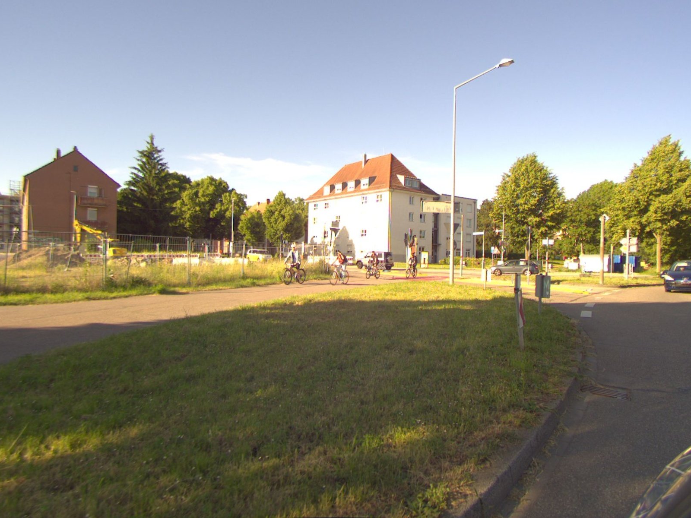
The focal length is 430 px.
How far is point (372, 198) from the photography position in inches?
2810

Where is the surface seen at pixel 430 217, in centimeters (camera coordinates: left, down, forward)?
(-1463, -693, 7429)

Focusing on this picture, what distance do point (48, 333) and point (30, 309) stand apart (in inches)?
120

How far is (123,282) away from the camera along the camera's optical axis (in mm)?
14215

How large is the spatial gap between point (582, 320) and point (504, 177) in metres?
39.6

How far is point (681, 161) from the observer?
37737mm

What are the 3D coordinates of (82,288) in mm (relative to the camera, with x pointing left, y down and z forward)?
(8367, 908, 13458)

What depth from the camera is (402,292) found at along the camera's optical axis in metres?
15.2

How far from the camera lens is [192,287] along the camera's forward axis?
51.0 feet

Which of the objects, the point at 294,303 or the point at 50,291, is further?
the point at 50,291

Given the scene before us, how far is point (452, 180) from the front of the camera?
827 inches

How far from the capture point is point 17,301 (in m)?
10.8

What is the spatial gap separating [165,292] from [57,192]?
47055 mm

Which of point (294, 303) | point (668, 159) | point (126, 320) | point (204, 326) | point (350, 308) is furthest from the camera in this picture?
point (668, 159)

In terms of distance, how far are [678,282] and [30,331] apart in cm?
2387

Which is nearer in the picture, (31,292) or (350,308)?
(350,308)

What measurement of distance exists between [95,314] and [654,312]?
46.0 feet

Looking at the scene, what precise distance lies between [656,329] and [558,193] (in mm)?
38799

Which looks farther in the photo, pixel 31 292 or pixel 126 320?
pixel 31 292

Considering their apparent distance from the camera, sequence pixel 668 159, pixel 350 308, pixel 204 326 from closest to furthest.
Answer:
pixel 204 326 < pixel 350 308 < pixel 668 159

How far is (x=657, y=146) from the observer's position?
39.0 metres

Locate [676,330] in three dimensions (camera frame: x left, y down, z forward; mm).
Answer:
(-6736, 1388, 8910)

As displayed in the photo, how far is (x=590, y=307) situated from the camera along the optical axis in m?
12.7
